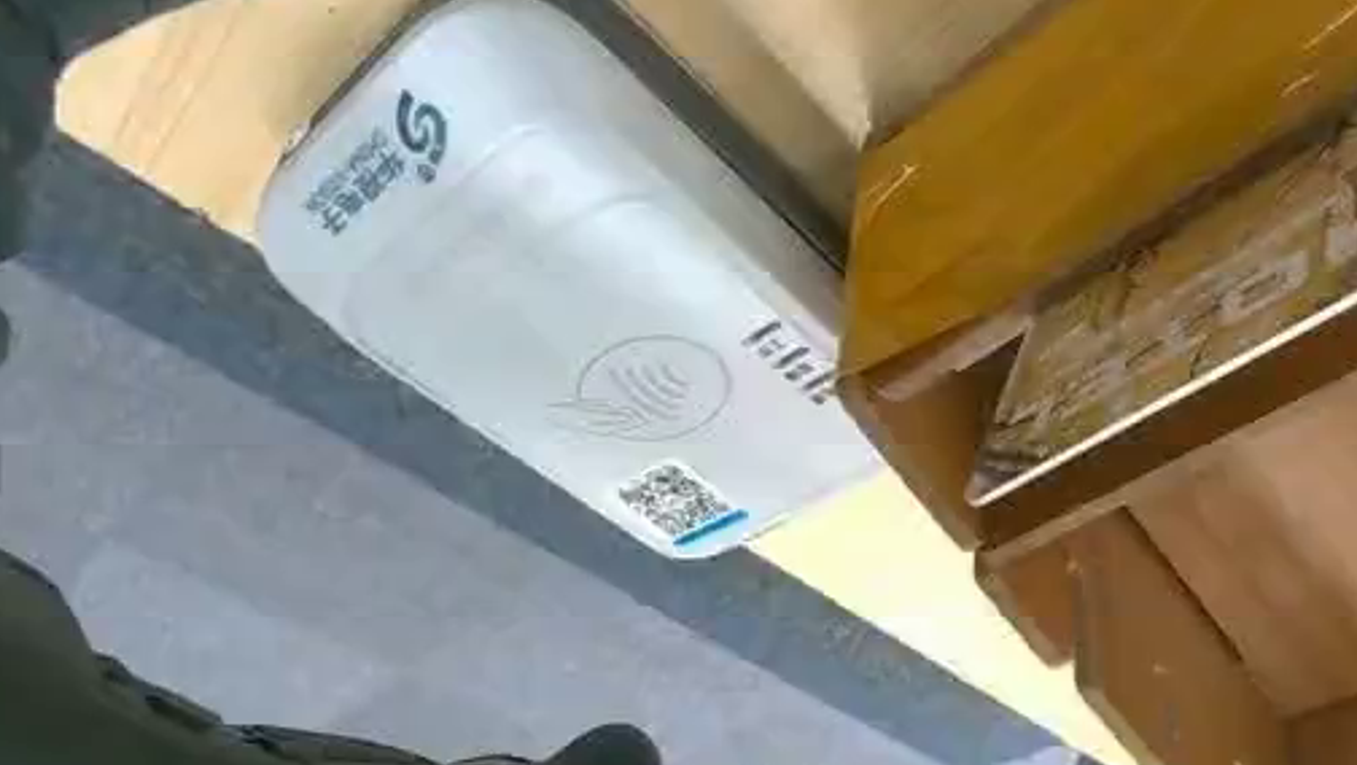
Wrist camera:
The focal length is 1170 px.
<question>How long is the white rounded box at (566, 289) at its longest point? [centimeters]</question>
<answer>It comes to about 12.0 cm.</answer>
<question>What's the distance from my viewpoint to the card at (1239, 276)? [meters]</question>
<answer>About 0.116 m from the camera.</answer>
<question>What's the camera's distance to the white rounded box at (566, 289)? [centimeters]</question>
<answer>Somewhere near 21.1 cm.</answer>
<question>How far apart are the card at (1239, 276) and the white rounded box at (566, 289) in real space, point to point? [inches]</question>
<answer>5.1 in or so.</answer>
